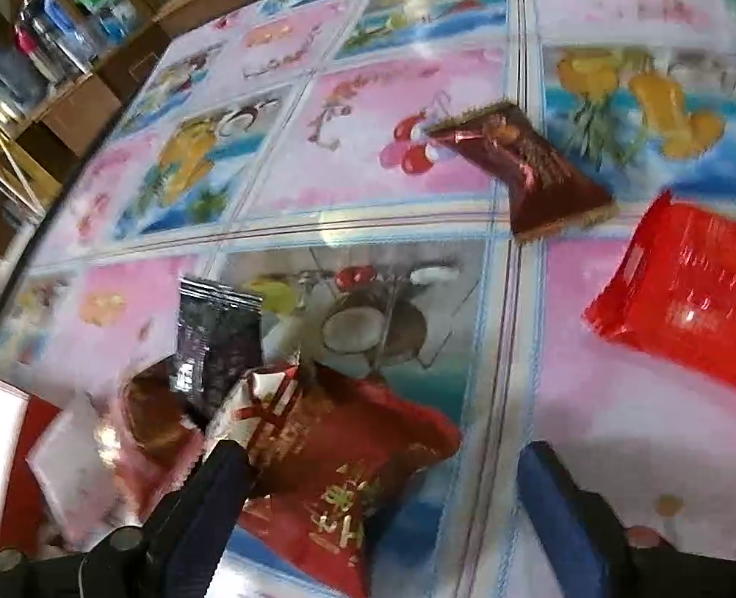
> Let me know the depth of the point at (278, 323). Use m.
It's roughly 0.179 m from the lens.
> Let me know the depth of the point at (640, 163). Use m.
It's roughly 0.153 m from the lens.
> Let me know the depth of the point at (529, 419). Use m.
It's roughly 0.123 m from the lens.
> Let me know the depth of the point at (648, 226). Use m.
It's roughly 0.125 m from the lens.
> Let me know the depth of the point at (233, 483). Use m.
It's roughly 0.103 m from the lens.
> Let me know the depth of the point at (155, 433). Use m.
It's roughly 0.147 m from the lens.
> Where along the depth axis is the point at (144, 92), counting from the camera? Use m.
Somewhere near 0.458 m.
